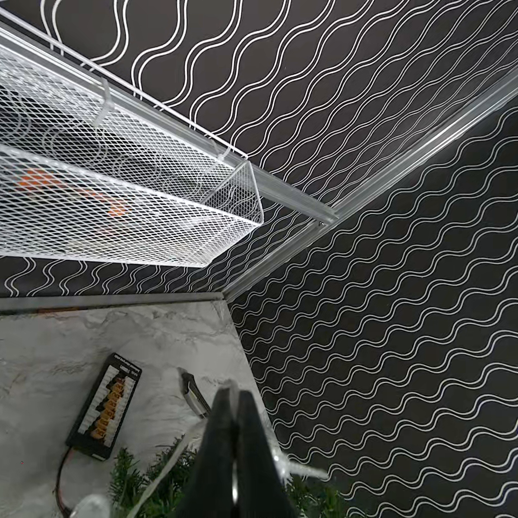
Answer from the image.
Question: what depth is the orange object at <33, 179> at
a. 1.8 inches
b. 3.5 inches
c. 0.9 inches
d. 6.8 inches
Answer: d

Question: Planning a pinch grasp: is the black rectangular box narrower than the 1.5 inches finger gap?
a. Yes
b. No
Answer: b

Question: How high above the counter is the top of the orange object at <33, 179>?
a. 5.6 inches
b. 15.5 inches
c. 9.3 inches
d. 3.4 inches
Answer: b

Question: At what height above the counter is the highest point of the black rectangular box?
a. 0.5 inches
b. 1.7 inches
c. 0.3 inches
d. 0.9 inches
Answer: d

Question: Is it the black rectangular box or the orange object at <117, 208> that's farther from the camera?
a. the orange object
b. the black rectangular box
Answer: b

